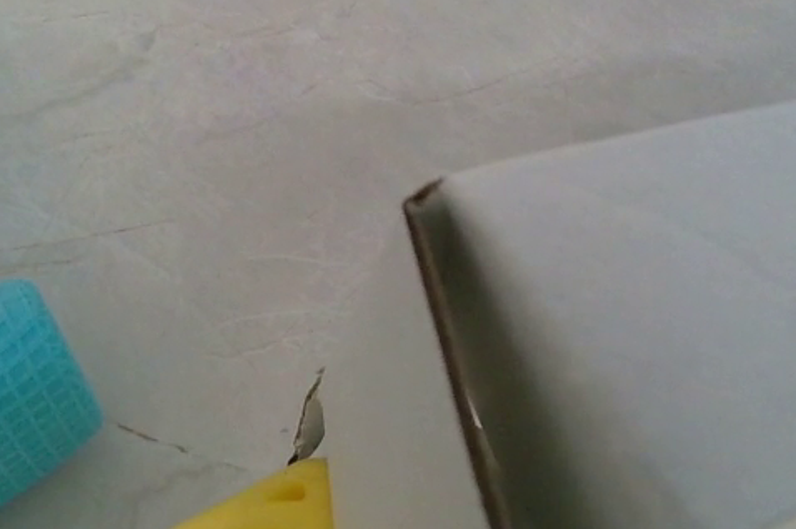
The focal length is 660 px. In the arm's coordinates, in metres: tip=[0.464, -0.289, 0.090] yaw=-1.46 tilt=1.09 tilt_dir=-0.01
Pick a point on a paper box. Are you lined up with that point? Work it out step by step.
Paper box: at (616, 361)
Where the gripper would land, going straight down: (355, 502)
Gap right in the image ≈ 0.012 m
Gap up in the image ≈ 0.000 m
Image right, in the arm's axes = (cos(yaw), sin(yaw)) = (cos(-1.46), sin(-1.46)) = (0.111, -0.994)
Image up, in the arm's axes = (-sin(yaw), cos(yaw)) = (0.994, 0.111)
Move = gap right · image right + gap up · image up = 0.012 · (0.111, -0.994) + 0.000 · (0.994, 0.111) = (0.001, -0.012) m
New position = tip + move = (0.464, -0.289) + (0.001, -0.012) = (0.465, -0.301) m
Length of the move = √(0.001² + (-0.012)²) = 0.012 m
Lined up (within 0.02 m)? 0.012 < 0.02, so yes
